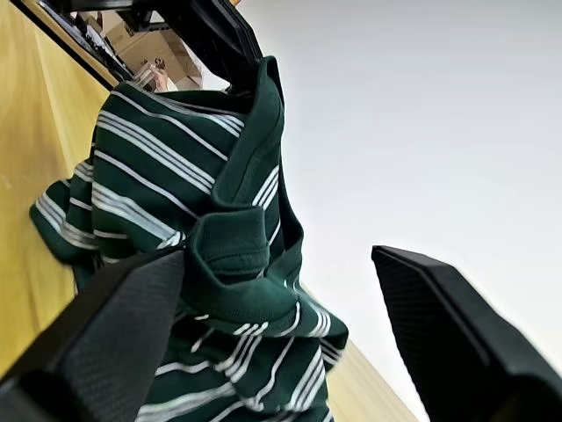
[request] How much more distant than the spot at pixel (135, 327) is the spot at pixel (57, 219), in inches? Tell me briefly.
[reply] 3.6 inches behind.
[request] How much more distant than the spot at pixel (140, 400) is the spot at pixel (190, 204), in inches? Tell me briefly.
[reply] 2.5 inches behind.
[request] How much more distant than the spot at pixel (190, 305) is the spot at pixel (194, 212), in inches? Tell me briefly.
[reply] 0.8 inches behind.
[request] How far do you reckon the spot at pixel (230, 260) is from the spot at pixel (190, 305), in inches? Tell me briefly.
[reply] It's about 1.0 inches.
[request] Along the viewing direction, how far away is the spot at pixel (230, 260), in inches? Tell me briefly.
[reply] Its depth is about 4.7 inches.
